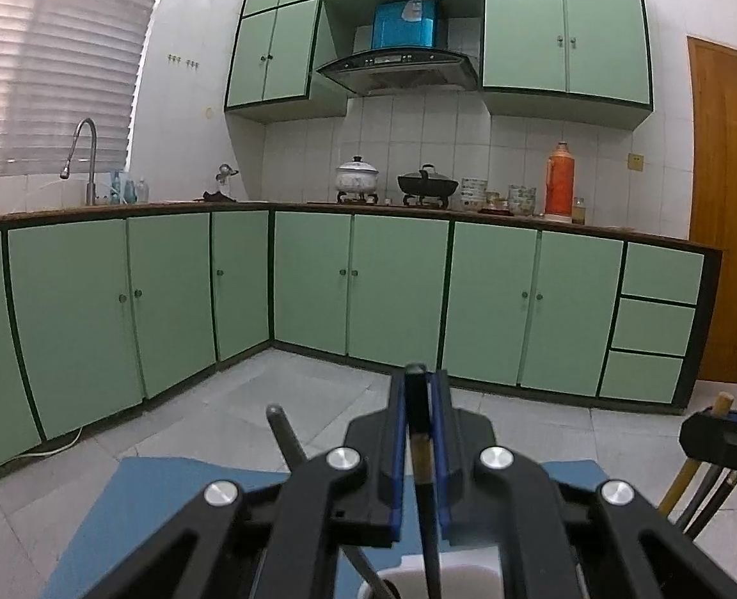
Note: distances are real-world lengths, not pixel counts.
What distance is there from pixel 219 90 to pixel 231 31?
43.5cm

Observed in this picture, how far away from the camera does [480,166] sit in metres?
2.040

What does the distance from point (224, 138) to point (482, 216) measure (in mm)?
1703

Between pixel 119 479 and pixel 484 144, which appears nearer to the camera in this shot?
pixel 119 479

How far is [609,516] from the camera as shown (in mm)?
54

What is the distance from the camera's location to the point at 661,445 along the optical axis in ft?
3.840

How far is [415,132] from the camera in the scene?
2.159 m

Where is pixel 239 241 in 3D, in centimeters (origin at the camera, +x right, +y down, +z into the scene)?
(-62.9, -27.4, 182.5)

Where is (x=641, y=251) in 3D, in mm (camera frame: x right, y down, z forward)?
(1093, -193, 1303)

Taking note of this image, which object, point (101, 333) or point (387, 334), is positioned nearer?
point (101, 333)

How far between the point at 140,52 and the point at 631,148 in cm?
268.5

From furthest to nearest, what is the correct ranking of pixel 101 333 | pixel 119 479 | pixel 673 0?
pixel 673 0, pixel 101 333, pixel 119 479

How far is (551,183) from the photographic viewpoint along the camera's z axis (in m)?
1.485

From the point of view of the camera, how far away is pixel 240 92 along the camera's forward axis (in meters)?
2.096

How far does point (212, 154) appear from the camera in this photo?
7.167 ft

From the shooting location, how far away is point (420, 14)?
5.609 ft

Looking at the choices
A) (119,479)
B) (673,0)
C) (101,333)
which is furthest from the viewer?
(673,0)

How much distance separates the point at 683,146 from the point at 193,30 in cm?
289.0

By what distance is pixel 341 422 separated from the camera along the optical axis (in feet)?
4.825

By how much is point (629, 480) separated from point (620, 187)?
150.9 centimetres

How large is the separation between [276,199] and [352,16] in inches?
52.86

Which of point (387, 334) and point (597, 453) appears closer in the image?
point (597, 453)

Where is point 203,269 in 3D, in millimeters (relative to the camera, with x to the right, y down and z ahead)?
(-732, -129, 1632)
